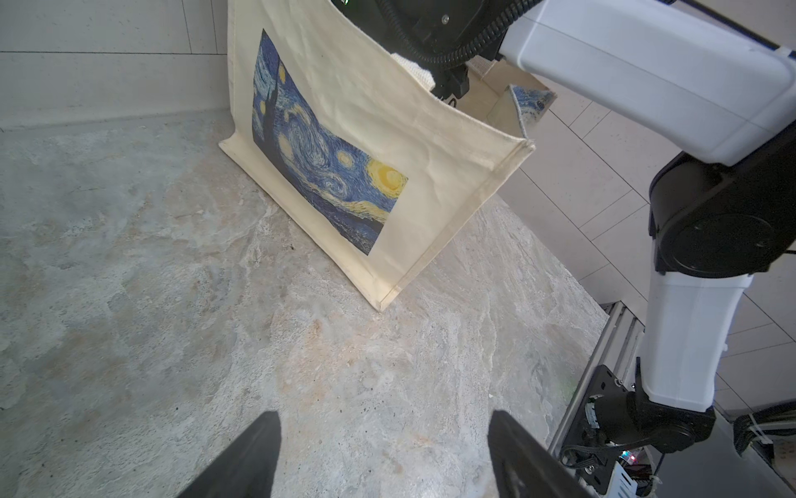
(1) Up-down offset from the TCP line to the canvas bag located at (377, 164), per the wrist camera? Reply in plain English.
Solution: Offset is 4.5 cm up.
(2) Work out how far left or right the canvas bag is from the claw. Reply in plain English.
Solution: About 0.9 cm left, I think.
(3) Give the along-axis distance from the fingertip plane to the canvas bag. Reply in plain English.
Solution: Around 21.3 cm to go.
